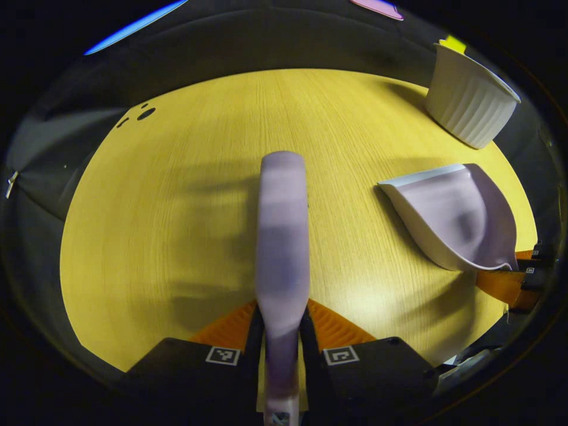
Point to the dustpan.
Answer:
[452, 216]

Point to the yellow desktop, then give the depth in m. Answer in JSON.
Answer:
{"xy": [168, 225], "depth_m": 0.190}

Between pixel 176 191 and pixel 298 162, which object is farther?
pixel 176 191

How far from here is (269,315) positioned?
0.342 ft

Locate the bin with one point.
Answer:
[470, 97]

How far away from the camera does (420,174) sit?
199mm

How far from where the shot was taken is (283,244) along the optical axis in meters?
0.119

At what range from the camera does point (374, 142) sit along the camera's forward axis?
23.9 centimetres

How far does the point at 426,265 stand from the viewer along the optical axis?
6.29 inches

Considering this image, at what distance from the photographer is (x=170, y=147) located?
0.247m

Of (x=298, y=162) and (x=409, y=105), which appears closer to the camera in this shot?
(x=298, y=162)

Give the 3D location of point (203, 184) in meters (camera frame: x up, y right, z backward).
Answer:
(0.040, -0.097, -0.212)

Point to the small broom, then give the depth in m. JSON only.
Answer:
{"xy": [282, 225], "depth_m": 0.124}

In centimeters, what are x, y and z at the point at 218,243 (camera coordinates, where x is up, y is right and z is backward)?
(-3.5, -6.6, -18.0)

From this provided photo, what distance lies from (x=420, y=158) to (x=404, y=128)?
84 millimetres

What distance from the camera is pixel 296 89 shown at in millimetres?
312

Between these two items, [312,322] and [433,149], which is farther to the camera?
[433,149]

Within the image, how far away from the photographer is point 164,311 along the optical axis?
0.477 ft

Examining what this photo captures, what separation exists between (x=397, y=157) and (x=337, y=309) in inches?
9.33

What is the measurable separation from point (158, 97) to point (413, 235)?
0.669 metres

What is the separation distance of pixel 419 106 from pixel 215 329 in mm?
585
